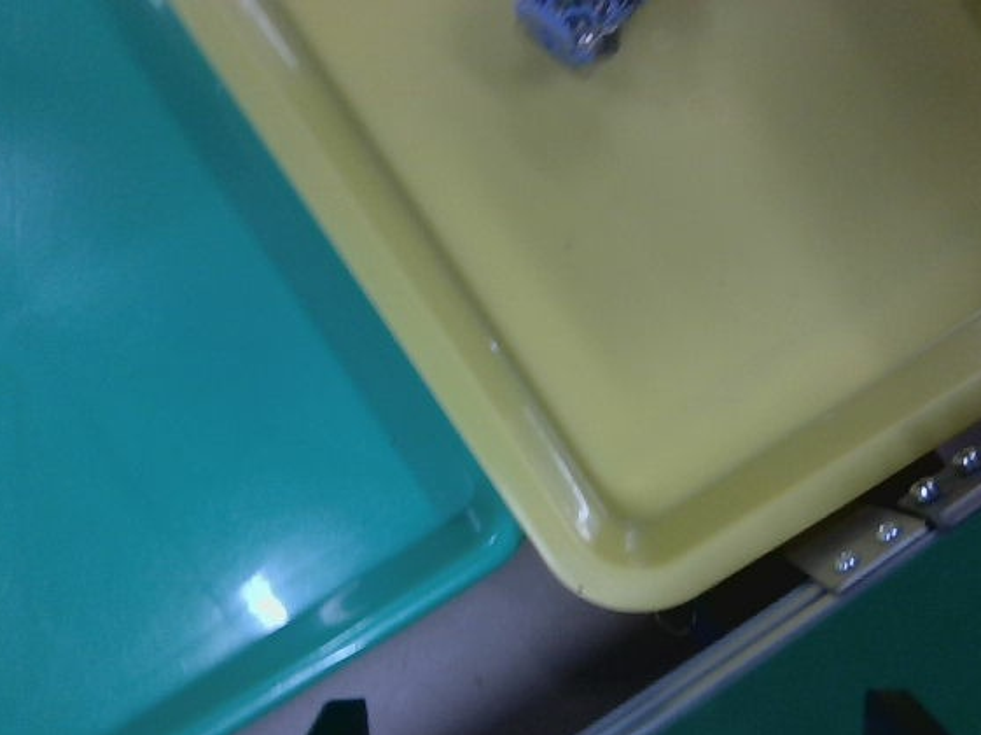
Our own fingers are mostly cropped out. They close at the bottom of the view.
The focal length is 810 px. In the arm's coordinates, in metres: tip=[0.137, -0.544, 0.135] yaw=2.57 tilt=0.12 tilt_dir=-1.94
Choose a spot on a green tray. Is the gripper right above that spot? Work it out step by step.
Green tray: pixel (235, 494)
Spot straight below the gripper: (596, 597)
Gap right in the picture ≈ -0.130 m
Gap up in the picture ≈ 0.034 m
Picture right, in the arm's axes = (cos(yaw), sin(yaw)) = (cos(2.57), sin(2.57)) = (-0.841, 0.541)
Picture up, in the arm's axes = (-sin(yaw), cos(yaw)) = (-0.541, -0.841)
Move = gap right × picture right + gap up × picture up = -0.130 × (-0.841, 0.541) + 0.034 × (-0.541, -0.841) = (0.091, -0.099) m
New position = tip + move = (0.137, -0.544) + (0.091, -0.099) = (0.228, -0.643) m
Distance to move = √(0.091² + (-0.099)²) = 0.134 m
Lined up (within 0.02 m)? 0.134 ≥ 0.02, so no
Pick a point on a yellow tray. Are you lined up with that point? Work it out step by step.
Yellow tray: pixel (700, 279)
Spot straight below the gripper: (596, 597)
Gap right in the picture ≈ 0.041 m
Gap up in the picture ≈ 0.107 m
Picture right, in the arm's axes = (cos(yaw), sin(yaw)) = (cos(2.57), sin(2.57)) = (-0.841, 0.541)
Picture up, in the arm's axes = (-sin(yaw), cos(yaw)) = (-0.541, -0.841)
Move = gap right × picture right + gap up × picture up = 0.041 × (-0.841, 0.541) + 0.107 × (-0.541, -0.841) = (-0.092, -0.068) m
New position = tip + move = (0.137, -0.544) + (-0.092, -0.068) = (0.045, -0.612) m
Distance to move = √((-0.092)² + (-0.068)²) = 0.114 m
Lined up (within 0.02 m)? 0.114 ≥ 0.02, so no
